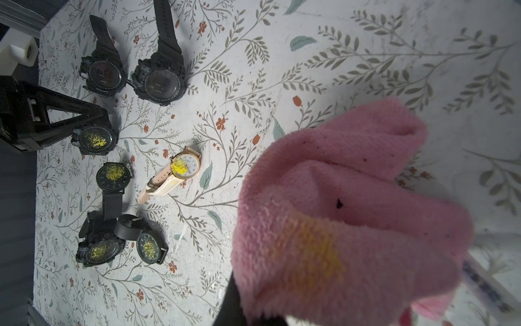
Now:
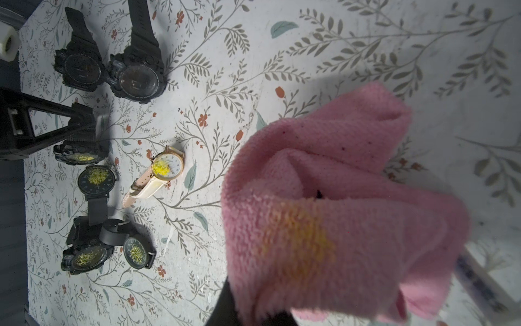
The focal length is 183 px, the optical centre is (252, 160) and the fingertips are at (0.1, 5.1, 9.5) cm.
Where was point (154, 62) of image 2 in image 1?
[177, 68]
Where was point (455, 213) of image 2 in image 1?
[462, 222]
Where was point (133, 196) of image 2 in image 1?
[149, 193]
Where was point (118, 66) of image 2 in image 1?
[145, 70]
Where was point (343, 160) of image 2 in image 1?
[361, 169]
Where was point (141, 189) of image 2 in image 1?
[157, 186]
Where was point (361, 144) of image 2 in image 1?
[384, 156]
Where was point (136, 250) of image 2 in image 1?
[149, 245]
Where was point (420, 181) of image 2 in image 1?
[429, 189]
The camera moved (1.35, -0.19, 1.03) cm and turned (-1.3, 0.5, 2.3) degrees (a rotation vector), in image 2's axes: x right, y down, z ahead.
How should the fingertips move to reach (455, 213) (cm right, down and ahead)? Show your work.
Match in image 1: (462, 222)
Lens distortion: small
Corrected for the turn = (462, 222) rotated by (1.3, -0.5, -2.3) degrees = (459, 209)
Shift in x = 459 - 455 = 4 px, too small to triangulate
Depth by eye: about 9.7 cm
Right of the camera: about 10.8 cm
Down from the camera: about 2.6 cm
Offset = (right, down, depth) - fingertips = (10.8, 2.6, 9.7) - (0.1, 5.1, 9.5) = (10.7, -2.5, 0.2) cm
Would the fingertips close on that exact spot? no
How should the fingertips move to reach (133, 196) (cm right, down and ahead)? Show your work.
Match in image 1: (149, 193)
Lens distortion: small
Corrected for the turn = (149, 193) rotated by (1.3, -0.5, -2.3) degrees = (149, 193)
Shift in x = 149 - 133 = 16 px
Pixels from centre = 149 - 252 = -103 px
Depth = (focal length * move right - pixels from centre * move ahead) / shift = (183 * 1.35 - (-103) * 1.03) / 16 = (247.05 - (-106.09)) / 16 = 353.14 / 16 = 22.1 cm
Right of the camera: about -14.4 cm
Down from the camera: about 4.1 cm
Offset = (right, down, depth) - fingertips = (-14.4, 4.1, 22.1) - (0.1, 5.1, 9.5) = (-14.5, -1.0, 12.6) cm
Would the fingertips close on that exact spot? no
